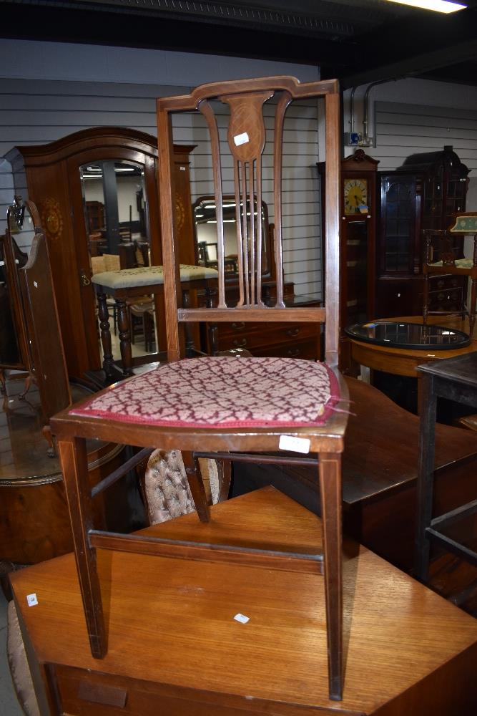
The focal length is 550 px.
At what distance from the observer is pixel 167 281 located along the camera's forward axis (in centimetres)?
135

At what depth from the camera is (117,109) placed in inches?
167

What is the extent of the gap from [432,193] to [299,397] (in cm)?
574

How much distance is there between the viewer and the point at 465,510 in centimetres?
151

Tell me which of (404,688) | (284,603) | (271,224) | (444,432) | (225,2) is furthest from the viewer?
(271,224)

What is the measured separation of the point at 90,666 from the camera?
112cm

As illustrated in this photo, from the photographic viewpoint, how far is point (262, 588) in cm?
133

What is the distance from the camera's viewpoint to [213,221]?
182 inches

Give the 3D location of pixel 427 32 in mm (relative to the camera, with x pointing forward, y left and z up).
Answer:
(4059, -1403, 2416)

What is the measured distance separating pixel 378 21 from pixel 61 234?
318cm

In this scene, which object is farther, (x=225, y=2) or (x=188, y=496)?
(x=225, y=2)

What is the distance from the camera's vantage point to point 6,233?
2453 millimetres

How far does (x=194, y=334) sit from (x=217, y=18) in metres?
2.34

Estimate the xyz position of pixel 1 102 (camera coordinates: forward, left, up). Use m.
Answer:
(3.79, 1.64, 1.77)

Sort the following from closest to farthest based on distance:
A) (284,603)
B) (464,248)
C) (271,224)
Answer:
1. (284,603)
2. (271,224)
3. (464,248)

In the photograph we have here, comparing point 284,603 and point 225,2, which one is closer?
point 284,603

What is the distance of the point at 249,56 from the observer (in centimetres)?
439

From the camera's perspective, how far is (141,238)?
12.2 ft

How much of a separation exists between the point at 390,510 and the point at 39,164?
9.38ft

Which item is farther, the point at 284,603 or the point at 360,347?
the point at 360,347

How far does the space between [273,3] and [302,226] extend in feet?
6.67

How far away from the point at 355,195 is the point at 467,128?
9.25ft

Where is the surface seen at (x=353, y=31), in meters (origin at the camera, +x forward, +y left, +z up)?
(4.68, -0.99, 2.79)
